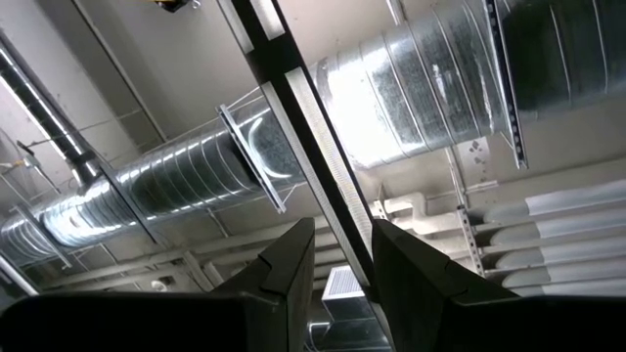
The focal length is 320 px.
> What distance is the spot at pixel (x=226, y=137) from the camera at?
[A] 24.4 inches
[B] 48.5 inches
B
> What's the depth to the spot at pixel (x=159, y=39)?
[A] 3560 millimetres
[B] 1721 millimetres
B
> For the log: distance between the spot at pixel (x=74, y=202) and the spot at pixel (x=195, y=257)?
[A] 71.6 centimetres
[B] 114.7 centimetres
B
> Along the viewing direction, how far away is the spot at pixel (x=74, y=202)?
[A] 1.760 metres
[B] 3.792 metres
A
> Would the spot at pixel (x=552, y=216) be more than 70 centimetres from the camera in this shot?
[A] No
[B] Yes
B
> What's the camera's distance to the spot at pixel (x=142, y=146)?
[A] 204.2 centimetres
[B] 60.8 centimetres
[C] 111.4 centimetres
A
